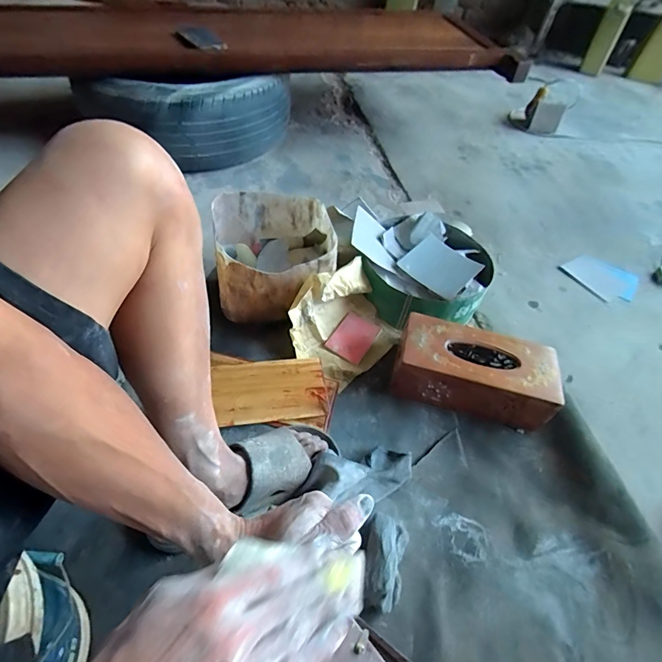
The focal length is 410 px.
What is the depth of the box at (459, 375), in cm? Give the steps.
Endpoints: (397, 352), (564, 398)
Actual span ≈ 30.6 cm
Apparent span = sqrt((564 - 397)^2 + (398 - 352)^2) = 173 px
Depth = focal length * actual span / apparent span = 410 * 30.6 / 173 = 72.5 cm
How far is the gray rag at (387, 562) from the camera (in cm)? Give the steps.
Endpoints: (389, 515), (374, 612)
Actual span ≈ 13.1 cm
Apparent span = sqrt((389 - 374)^2 + (612 - 515)^2) = 98 px
Depth = focal length * actual span / apparent span = 410 * 13.1 / 98 = 54.8 cm
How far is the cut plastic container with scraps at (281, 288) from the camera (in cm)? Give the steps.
Endpoints: (273, 193), (273, 322)
Actual span ≈ 24.8 cm
Apparent span = 322 - 193 = 129 px
Depth = focal length * actual span / apparent span = 410 * 24.8 / 129 = 78.8 cm
